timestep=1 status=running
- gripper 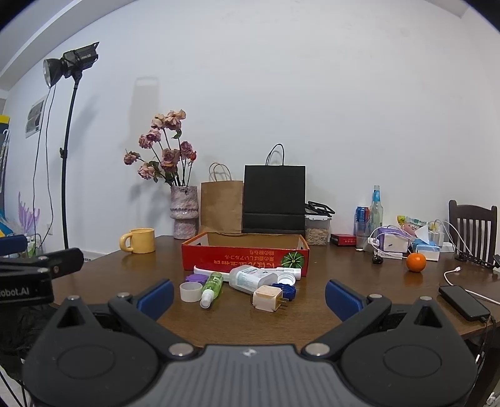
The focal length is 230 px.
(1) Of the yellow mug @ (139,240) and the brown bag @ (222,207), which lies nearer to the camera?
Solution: Between the yellow mug @ (139,240) and the brown bag @ (222,207), the lens is nearest to the yellow mug.
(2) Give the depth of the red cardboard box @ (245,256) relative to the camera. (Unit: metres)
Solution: The distance from the camera to the red cardboard box @ (245,256) is 0.580 m.
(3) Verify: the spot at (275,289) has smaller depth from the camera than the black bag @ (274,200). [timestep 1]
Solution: yes
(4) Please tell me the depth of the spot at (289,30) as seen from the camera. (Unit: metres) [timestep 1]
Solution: In camera coordinates, the spot at (289,30) has a depth of 0.912 m.
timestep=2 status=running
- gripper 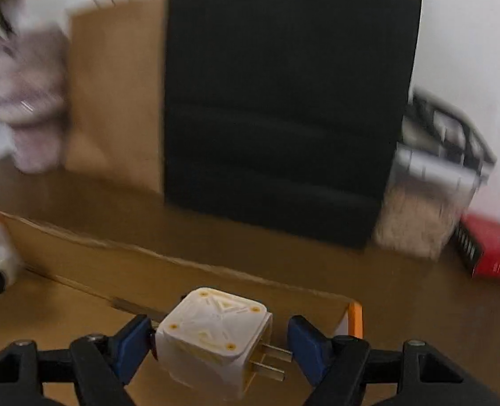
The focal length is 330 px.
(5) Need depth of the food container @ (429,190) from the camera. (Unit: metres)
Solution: The distance between the lens and the food container @ (429,190) is 0.322 m.
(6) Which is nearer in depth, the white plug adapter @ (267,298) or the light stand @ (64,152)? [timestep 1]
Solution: In the depth comparison of the white plug adapter @ (267,298) and the light stand @ (64,152), the closer one is the white plug adapter.
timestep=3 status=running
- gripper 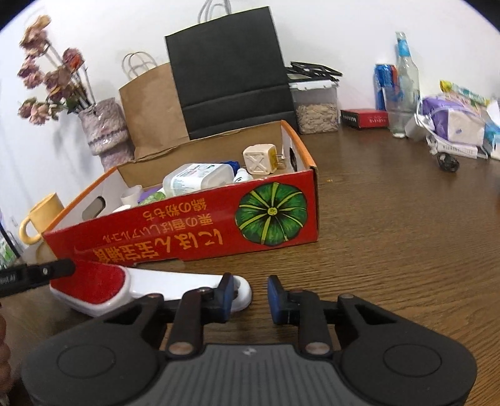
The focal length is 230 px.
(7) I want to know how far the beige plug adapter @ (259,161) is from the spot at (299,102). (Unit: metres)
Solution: The segment joining the beige plug adapter @ (259,161) and the spot at (299,102) has a length of 0.239 m.
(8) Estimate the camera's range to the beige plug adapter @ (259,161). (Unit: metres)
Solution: The beige plug adapter @ (259,161) lies at roughly 0.337 m from the camera.
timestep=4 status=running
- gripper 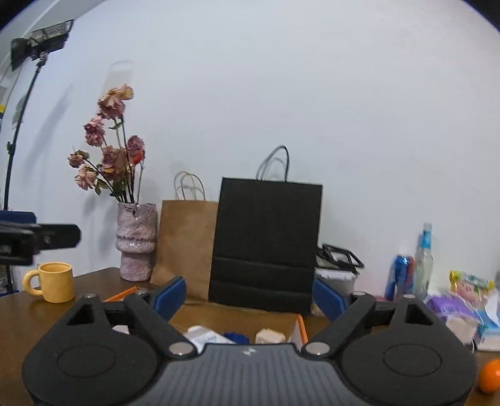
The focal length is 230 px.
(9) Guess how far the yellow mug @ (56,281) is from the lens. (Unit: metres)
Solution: From the viewpoint of this photo, the yellow mug @ (56,281) is 0.380 m away.
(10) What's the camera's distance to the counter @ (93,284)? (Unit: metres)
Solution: The range from the camera to the counter @ (93,284) is 0.546 m.
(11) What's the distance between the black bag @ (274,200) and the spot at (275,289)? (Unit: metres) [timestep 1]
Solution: The estimated distance from the spot at (275,289) to the black bag @ (274,200) is 0.567 m.
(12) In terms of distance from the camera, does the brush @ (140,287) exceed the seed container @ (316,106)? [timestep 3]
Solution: no
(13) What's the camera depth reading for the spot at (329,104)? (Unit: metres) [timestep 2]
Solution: The spot at (329,104) has a depth from the camera of 0.301 m.
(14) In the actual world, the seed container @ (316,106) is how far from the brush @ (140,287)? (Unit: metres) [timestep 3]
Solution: The actual distance between the seed container @ (316,106) and the brush @ (140,287) is close to 0.493 m.
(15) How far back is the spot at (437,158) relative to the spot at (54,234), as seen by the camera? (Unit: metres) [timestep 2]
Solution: The depth gap between the spot at (54,234) and the farther spot at (437,158) is 0.048 m.
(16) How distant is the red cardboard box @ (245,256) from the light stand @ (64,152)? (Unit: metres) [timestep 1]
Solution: The distance from the light stand @ (64,152) to the red cardboard box @ (245,256) is 1.026 m.
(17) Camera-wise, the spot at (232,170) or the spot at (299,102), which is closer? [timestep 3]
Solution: In the comparison between the spot at (232,170) and the spot at (299,102), the closer to the camera is the spot at (232,170).
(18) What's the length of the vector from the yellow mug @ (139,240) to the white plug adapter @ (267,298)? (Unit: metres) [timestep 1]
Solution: From the yellow mug @ (139,240) to the white plug adapter @ (267,298) it is 0.552 m.
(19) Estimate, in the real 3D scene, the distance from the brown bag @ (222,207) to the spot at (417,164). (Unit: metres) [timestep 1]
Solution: The spot at (417,164) lies at a distance from the brown bag @ (222,207) of about 0.981 m.
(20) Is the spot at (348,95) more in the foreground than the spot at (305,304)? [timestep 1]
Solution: no
